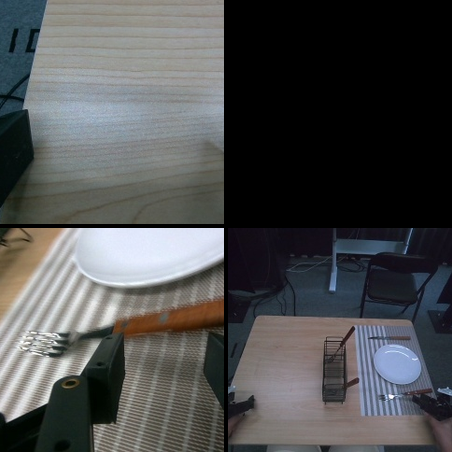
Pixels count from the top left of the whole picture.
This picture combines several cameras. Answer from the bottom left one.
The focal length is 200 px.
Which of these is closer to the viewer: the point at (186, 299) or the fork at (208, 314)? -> the fork at (208, 314)
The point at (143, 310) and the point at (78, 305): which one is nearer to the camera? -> the point at (143, 310)
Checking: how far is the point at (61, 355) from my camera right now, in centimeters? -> ~17.8 centimetres
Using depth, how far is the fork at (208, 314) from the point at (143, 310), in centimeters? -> ~5.8 centimetres
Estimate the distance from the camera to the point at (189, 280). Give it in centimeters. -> ~15.3 centimetres
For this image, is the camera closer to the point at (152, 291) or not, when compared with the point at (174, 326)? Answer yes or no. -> no
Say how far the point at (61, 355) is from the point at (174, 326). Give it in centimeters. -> ~10.0 centimetres
